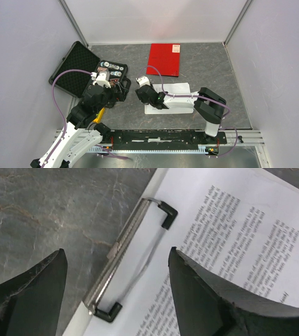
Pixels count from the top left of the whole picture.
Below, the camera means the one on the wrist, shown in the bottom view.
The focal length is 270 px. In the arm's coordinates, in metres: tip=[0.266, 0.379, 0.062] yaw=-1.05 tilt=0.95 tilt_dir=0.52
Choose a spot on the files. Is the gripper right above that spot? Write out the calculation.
Files: at (254, 238)
Going straight down, the gripper lands at: (118, 252)
Error right in the picture ≈ 0.103 m
Error up in the picture ≈ 0.010 m
Picture right, in the arm's axes = (cos(yaw), sin(yaw)) = (cos(-1.05), sin(-1.05)) = (0.498, -0.867)
Picture up, in the arm's axes = (-sin(yaw), cos(yaw)) = (0.867, 0.498)
Move = error right · picture right + error up · picture up = 0.103 · (0.498, -0.867) + 0.010 · (0.867, 0.498) = (0.060, -0.084) m
Goal = tip + move = (0.266, 0.379) + (0.060, -0.084) = (0.326, 0.295) m
Distance to move = √(0.060² + (-0.084)²) = 0.103 m
Lined up (within 0.02 m)? 0.103 ≥ 0.02, so no
